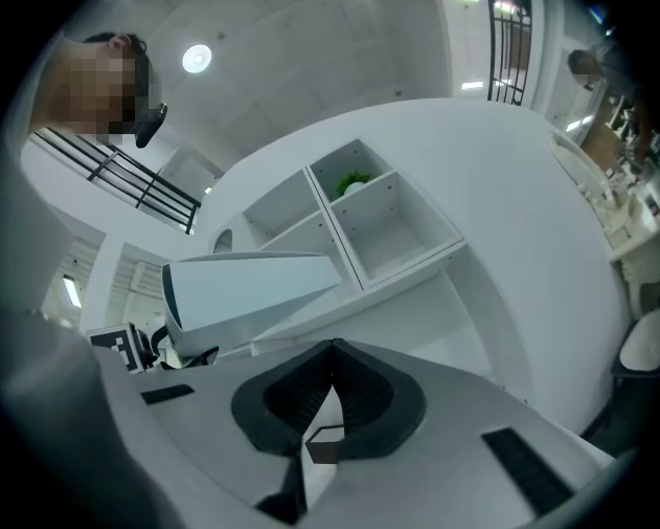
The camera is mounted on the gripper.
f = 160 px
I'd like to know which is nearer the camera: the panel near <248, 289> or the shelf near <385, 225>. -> panel
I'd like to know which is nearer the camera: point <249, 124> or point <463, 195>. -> point <463, 195>
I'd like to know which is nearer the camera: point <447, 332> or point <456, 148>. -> point <447, 332>
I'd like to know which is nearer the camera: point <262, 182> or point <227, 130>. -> point <262, 182>
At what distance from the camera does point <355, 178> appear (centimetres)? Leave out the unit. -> 58.5
